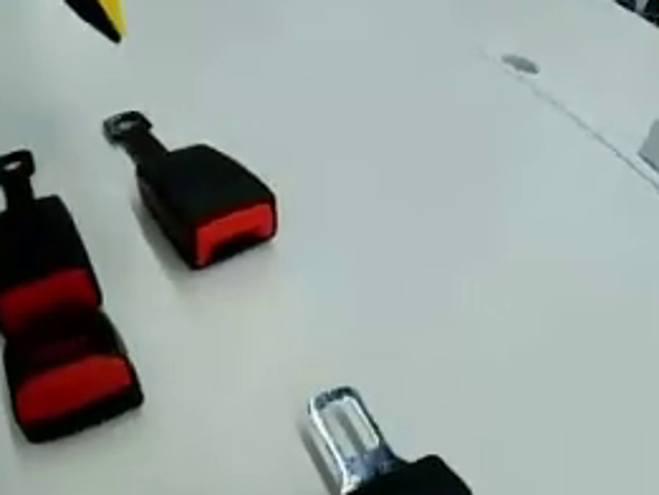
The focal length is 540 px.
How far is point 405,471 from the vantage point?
0.580ft

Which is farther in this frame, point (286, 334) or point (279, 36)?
point (279, 36)

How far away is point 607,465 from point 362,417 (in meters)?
0.13

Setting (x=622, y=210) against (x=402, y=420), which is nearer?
(x=402, y=420)

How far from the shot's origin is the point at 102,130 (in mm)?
351

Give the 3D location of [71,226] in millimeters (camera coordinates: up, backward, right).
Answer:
(12, -232, -120)

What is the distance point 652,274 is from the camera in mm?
333

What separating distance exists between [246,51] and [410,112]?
16.4 centimetres

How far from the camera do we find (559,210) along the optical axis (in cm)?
36.2

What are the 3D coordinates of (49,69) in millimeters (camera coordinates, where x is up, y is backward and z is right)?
(171, -421, -246)

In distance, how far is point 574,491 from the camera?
0.674ft

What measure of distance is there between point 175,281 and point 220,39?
12.67 inches

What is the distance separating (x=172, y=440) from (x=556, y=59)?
2.026ft

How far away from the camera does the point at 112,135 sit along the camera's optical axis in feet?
1.10

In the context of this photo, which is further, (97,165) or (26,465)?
(97,165)

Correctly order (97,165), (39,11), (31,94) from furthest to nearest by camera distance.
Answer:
(39,11)
(31,94)
(97,165)

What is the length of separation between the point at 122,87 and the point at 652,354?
0.43 m

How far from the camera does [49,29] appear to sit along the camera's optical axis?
495mm

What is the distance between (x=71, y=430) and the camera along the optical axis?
183mm

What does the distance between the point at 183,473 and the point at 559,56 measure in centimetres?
63.9

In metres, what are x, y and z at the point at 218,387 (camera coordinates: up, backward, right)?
(-0.059, -0.216, -0.046)

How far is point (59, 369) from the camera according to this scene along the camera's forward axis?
0.18m

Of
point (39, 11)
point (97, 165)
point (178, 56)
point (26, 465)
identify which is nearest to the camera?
point (26, 465)
